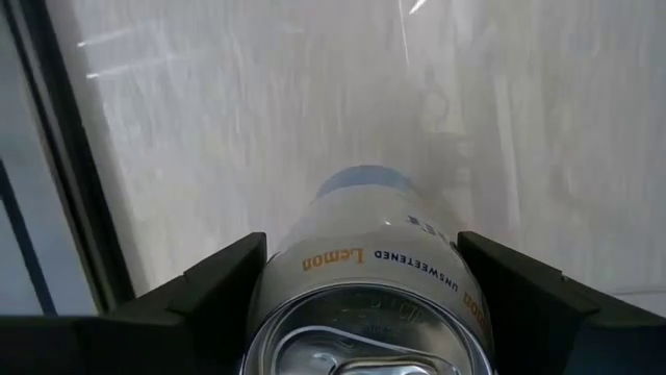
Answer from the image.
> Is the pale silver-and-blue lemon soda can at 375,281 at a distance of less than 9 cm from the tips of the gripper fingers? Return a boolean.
True
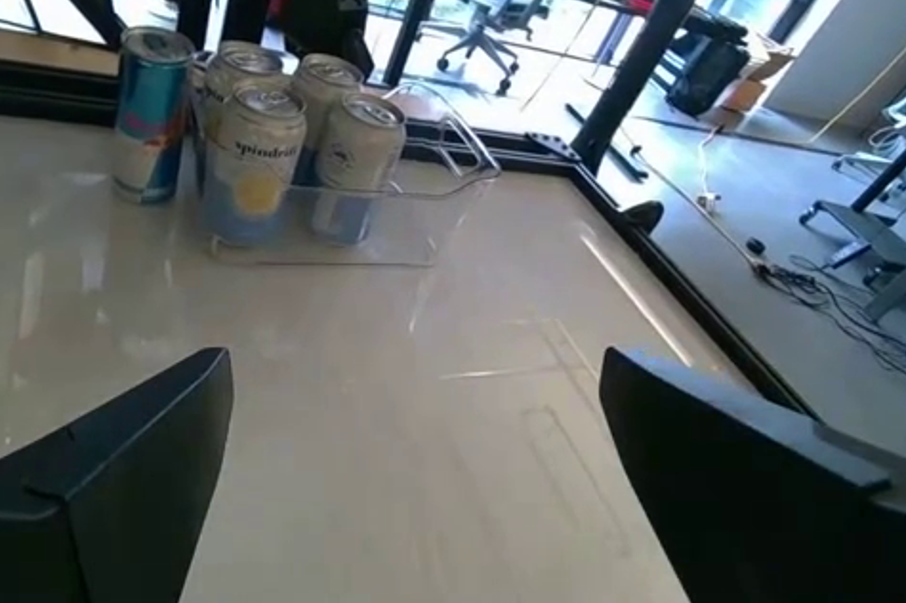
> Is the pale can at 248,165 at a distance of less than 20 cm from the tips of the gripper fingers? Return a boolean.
False
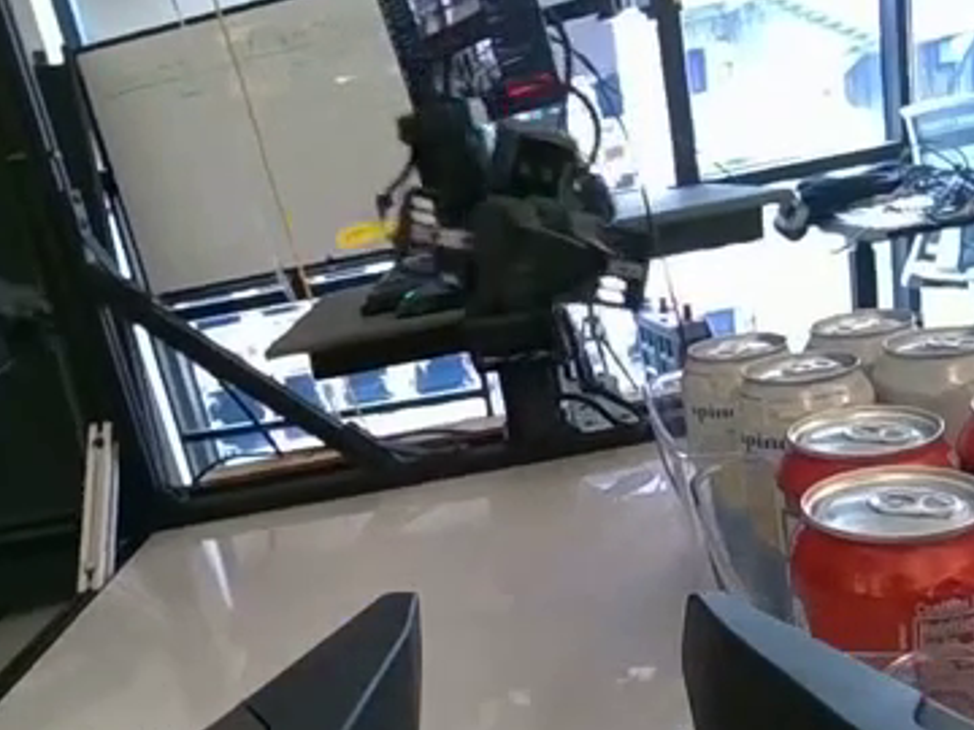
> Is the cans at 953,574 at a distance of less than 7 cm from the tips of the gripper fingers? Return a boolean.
False
